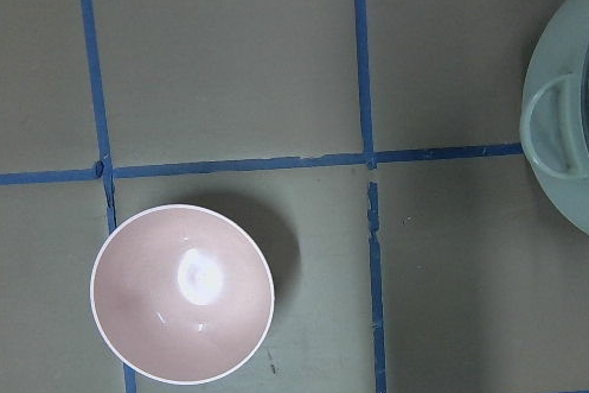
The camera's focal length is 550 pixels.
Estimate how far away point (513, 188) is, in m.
0.49
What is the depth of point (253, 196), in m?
0.50
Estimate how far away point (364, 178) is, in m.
0.49
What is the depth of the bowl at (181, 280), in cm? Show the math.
Real size ≈ 15.2 cm
Edges: (99, 253), (264, 335)
Size in the image = √((264 − 99)² + (335 − 253)²) = 184 px
Depth = focal length × real size ÷ size in the image = 550 × 15.2 ÷ 184 = 45.4 cm
